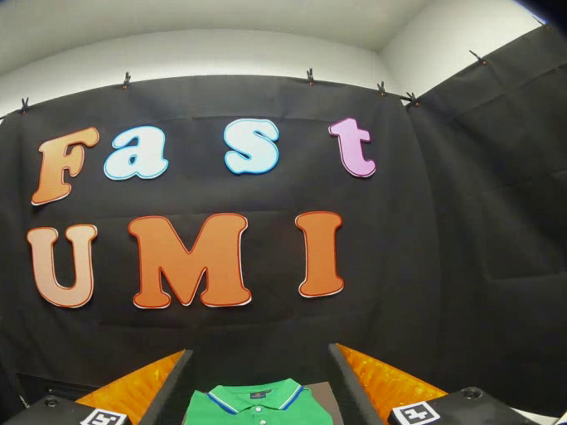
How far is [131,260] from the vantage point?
81.8cm

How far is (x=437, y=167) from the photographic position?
1195 mm

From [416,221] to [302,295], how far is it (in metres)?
0.651

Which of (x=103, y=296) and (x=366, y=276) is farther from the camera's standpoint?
(x=366, y=276)

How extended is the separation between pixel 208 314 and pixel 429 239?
1018mm

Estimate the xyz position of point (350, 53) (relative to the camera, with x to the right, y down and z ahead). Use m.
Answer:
(0.517, -1.368, 1.644)

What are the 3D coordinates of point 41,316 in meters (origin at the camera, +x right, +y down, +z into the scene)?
(-0.940, 0.432, 0.659)

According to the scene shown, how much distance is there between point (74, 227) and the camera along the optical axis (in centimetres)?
79.8

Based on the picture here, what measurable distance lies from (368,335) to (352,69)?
1.780m

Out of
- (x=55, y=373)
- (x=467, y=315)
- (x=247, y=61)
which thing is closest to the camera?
(x=55, y=373)

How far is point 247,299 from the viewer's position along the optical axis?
2.860ft

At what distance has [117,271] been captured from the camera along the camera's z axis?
79.4 cm

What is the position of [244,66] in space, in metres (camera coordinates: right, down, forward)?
(-0.194, -0.969, 1.338)

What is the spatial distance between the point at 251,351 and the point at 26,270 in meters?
0.980

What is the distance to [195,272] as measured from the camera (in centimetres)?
85.5

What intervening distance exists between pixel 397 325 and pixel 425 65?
1.850 meters

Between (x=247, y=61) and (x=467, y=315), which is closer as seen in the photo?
(x=467, y=315)

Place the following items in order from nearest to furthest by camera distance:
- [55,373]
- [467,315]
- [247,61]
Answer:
[55,373] → [467,315] → [247,61]

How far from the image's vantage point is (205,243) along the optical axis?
0.893m

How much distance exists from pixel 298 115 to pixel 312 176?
366mm

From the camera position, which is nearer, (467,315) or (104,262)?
(104,262)

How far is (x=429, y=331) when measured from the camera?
3.349 feet

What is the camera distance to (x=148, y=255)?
0.835 m
